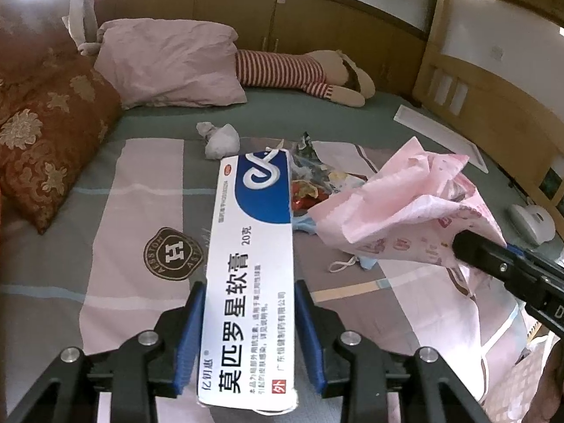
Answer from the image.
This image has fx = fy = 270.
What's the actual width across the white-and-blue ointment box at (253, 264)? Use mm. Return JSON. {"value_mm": 37}
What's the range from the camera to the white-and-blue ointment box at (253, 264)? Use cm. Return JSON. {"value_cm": 11.2}
